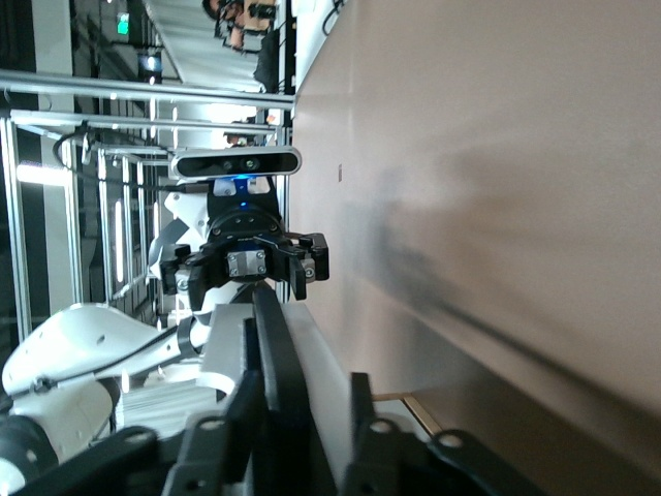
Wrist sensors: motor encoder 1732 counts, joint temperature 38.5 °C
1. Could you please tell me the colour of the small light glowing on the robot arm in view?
The small light is blue.
2. depth check: the spot at x=270, y=341 vs the spot at pixel x=365, y=124, which is farther
the spot at pixel x=365, y=124
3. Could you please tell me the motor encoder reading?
1732 counts
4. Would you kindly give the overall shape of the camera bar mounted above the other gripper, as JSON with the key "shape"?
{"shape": "elongated with rounded ends"}
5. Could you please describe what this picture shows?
The picture, which appears turned on its side, shows a white robot arm with a black gripper and a camera beside a plain tan surface, with a metal frame and part of a room behind it.
6. How far back from the lens is the spot at pixel x=473, y=308 (centimetres)?
29.7 cm
